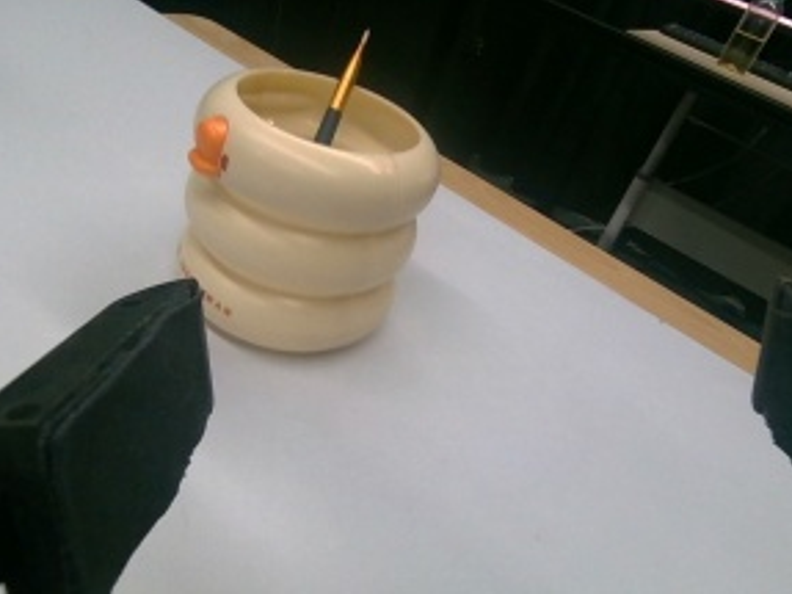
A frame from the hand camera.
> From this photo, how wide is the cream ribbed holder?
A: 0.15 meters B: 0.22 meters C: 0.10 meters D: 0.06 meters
C
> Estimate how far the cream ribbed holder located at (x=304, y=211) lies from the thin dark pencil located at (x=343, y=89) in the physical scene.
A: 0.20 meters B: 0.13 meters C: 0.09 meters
C
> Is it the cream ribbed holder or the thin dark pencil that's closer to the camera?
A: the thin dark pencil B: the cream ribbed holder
B
